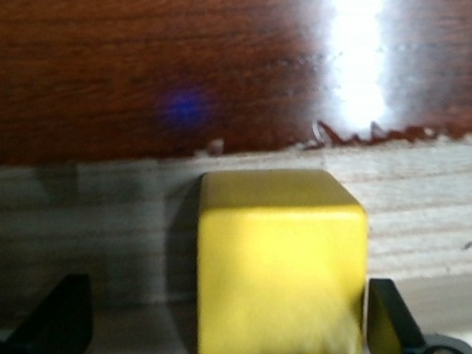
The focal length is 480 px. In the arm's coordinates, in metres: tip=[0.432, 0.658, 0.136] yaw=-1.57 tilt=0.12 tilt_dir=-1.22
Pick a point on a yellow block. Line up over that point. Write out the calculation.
Yellow block: pixel (282, 232)
Going straight down, the gripper lands at: (234, 290)
Gap right in the image ≈ 0.013 m
Gap up in the image ≈ 0.029 m
Image right, in the arm's axes = (cos(yaw), sin(yaw)) = (cos(-1.57), sin(-1.57)) = (0.001, -1.000)
Image up, in the arm's axes = (-sin(yaw), cos(yaw)) = (1.000, 0.001)
Move = gap right × image right + gap up × image up = 0.013 × (0.001, -1.000) + 0.029 × (1.000, 0.001) = (0.029, -0.013) m
New position = tip + move = (0.432, 0.658) + (0.029, -0.013) = (0.461, 0.645) m
Distance to move = √(0.029² + (-0.013)²) = 0.032 m
Lined up already (within 0.02 m)? 0.032 ≥ 0.02, so no
